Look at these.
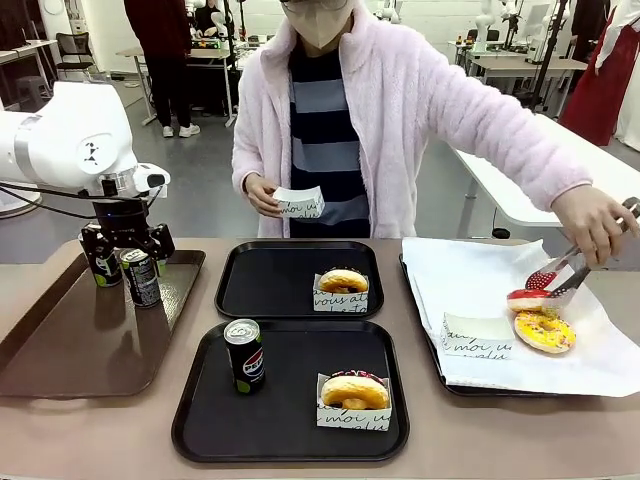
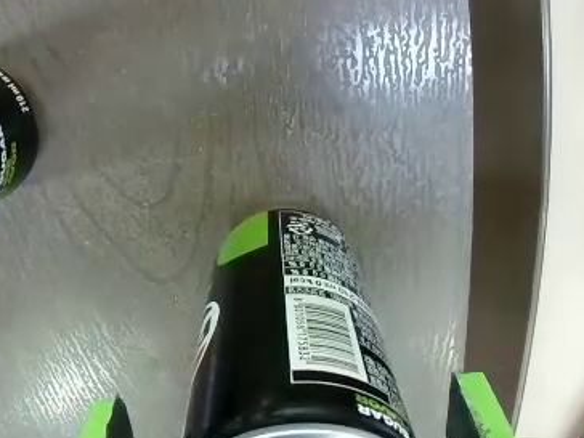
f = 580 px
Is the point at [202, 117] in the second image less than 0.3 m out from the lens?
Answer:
Yes
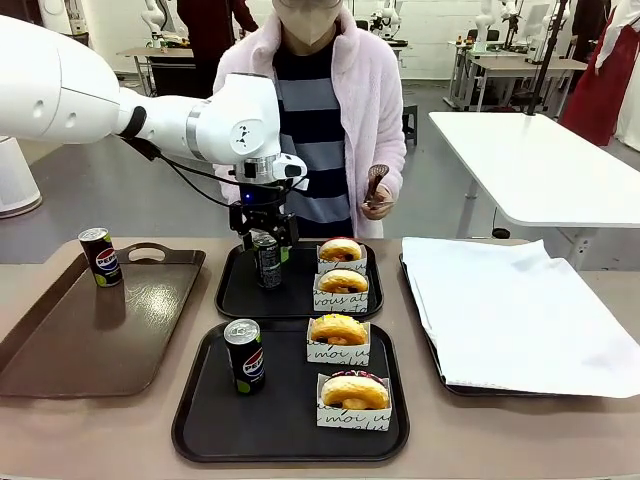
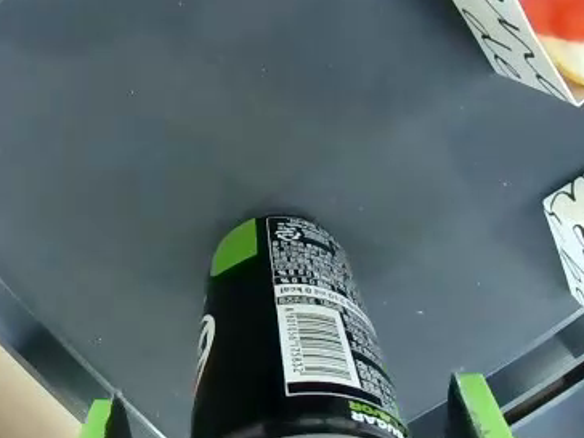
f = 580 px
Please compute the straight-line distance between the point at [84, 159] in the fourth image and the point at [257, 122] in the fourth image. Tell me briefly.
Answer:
Somewhere around 0.060 m.
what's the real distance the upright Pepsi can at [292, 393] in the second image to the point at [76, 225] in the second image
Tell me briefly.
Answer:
Straight line: 0.133 m.
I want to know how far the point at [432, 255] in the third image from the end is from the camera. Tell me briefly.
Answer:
0.213 m, roughly.
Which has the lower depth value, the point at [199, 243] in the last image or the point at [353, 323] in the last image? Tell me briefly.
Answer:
I'd say the point at [353, 323] in the last image.
